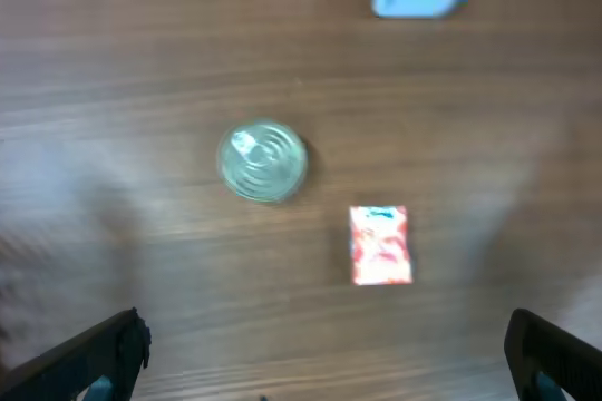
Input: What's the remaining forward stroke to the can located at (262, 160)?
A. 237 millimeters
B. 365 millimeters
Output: A.
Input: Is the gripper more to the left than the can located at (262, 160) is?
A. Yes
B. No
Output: B.
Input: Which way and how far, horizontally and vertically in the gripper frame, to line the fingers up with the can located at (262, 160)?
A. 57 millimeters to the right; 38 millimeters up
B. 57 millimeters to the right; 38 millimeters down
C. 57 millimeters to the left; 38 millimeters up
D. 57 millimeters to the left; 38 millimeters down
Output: D.
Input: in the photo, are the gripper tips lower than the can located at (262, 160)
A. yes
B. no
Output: A.
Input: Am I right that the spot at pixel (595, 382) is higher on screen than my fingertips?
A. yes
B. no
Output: B.
